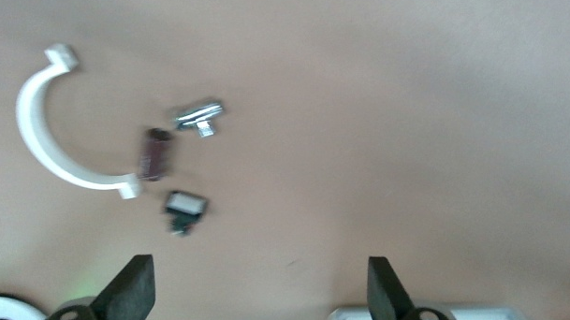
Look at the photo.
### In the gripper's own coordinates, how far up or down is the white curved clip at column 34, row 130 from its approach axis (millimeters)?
up by 49 millimeters

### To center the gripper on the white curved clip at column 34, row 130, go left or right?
left

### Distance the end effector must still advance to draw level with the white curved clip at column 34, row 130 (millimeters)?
approx. 273 millimeters

